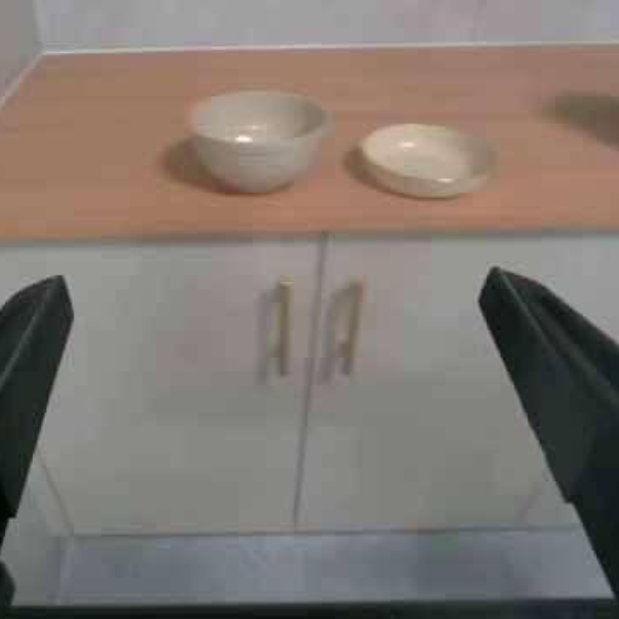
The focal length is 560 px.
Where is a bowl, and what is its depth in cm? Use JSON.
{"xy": [260, 128], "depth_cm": 63.8}
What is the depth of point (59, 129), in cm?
70.0
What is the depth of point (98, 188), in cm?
58.0
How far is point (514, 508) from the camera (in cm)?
96.7
